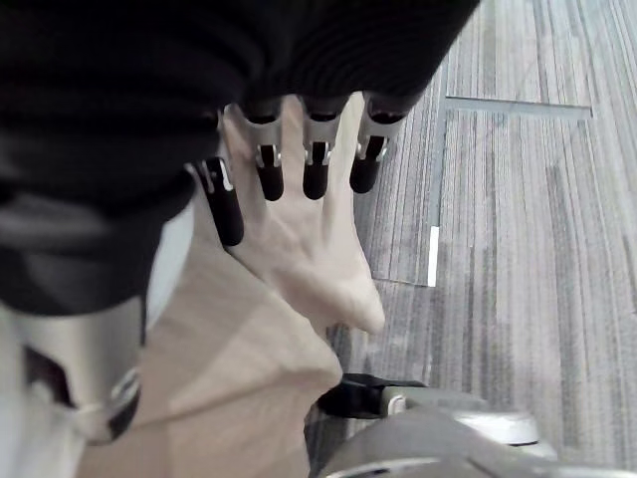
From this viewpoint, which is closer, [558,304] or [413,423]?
[413,423]

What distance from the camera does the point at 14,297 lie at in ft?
0.202

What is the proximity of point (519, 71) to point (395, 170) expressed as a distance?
37.6cm

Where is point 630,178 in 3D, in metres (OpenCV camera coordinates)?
(0.612, -0.149, 0.593)

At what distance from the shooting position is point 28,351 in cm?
7.3

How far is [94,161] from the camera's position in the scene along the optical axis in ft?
0.175

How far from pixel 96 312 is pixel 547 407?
651mm

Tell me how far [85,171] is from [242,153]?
18.6 centimetres

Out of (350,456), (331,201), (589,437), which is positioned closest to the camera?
(350,456)

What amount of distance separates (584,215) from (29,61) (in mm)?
770

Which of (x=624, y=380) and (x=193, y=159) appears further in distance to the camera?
(x=624, y=380)

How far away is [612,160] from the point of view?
609 millimetres

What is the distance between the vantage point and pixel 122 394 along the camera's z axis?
0.285 feet

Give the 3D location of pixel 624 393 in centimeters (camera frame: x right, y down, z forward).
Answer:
(50.5, 22.2, 49.7)

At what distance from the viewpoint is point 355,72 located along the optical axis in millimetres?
77

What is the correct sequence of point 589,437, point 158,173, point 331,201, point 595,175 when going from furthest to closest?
1. point 595,175
2. point 589,437
3. point 331,201
4. point 158,173

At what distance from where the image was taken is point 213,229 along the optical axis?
198 mm

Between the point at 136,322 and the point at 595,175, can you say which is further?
the point at 595,175

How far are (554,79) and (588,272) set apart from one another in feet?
1.446

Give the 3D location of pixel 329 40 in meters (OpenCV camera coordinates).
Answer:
(0.004, -0.045, 0.066)

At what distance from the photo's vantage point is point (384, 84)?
82 mm

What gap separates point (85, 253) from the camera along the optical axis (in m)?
0.060

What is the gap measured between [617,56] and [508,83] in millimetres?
264
